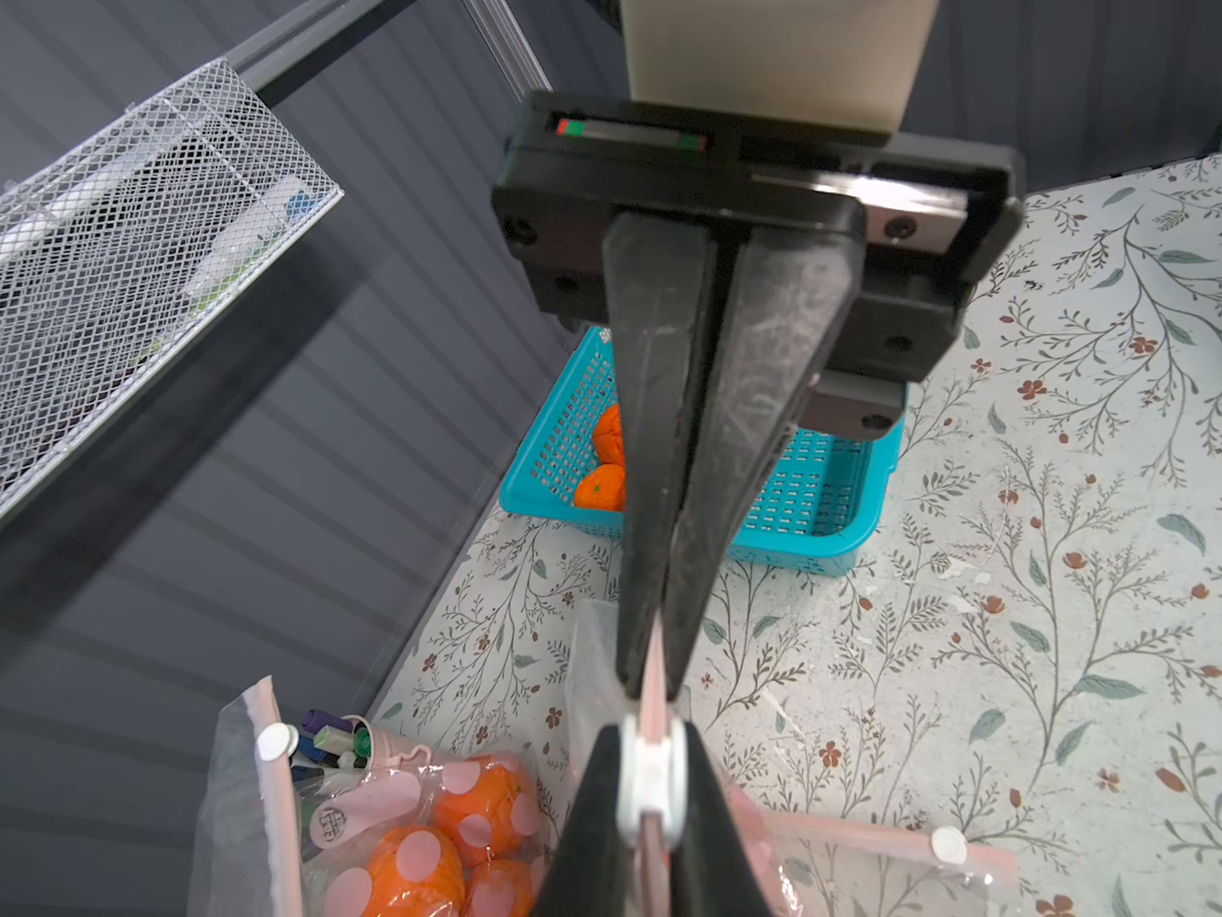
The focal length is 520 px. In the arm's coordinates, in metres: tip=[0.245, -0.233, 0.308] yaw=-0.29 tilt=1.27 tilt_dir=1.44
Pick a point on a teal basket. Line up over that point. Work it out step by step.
Teal basket: at (840, 463)
Where the gripper would land: (899, 904)
Error right in the image ≈ 0.045 m (as if seen from straight overhead; perspective puts the point's pixel left of the landing spot)
Error up in the image ≈ 0.285 m
Image right, in the arm's axes = (cos(yaw), sin(yaw)) = (cos(-0.29), sin(-0.29)) = (0.958, -0.286)
Image up, in the arm's axes = (-sin(yaw), cos(yaw)) = (0.286, 0.958)
Move = error right × image right + error up × image up = 0.045 × (0.958, -0.286) + 0.285 × (0.286, 0.958) = (0.125, 0.260) m
New position = tip + move = (0.245, -0.233) + (0.125, 0.260) = (0.370, 0.027) m
Distance to move = √(0.125² + 0.260²) = 0.288 m
Lined up before moving (within 0.02 m)? 0.288 ≥ 0.02, so no
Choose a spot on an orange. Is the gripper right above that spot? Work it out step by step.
Orange: at (601, 488)
Where the gripper would land: (899, 904)
Error right in the image ≈ -0.171 m
Error up in the image ≈ 0.305 m
Image right, in the arm's axes = (cos(yaw), sin(yaw)) = (cos(-0.29), sin(-0.29)) = (0.958, -0.286)
Image up, in the arm's axes = (-sin(yaw), cos(yaw)) = (0.286, 0.958)
Move = error right × image right + error up × image up = -0.171 × (0.958, -0.286) + 0.305 × (0.286, 0.958) = (-0.077, 0.341) m
New position = tip + move = (0.245, -0.233) + (-0.077, 0.341) = (0.168, 0.108) m
Distance to move = √((-0.077)² + 0.341²) = 0.350 m
Lined up (within 0.02 m)? 0.350 ≥ 0.02, so no
